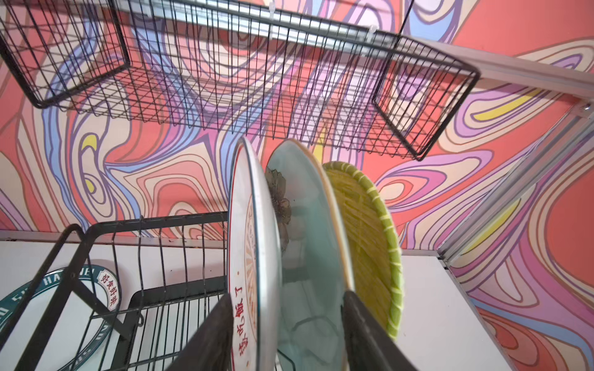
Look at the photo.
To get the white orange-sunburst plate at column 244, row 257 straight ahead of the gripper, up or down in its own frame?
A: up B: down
B
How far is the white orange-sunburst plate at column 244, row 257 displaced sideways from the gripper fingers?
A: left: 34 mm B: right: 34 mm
A
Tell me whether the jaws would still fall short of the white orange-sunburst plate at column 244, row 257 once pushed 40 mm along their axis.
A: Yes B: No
A
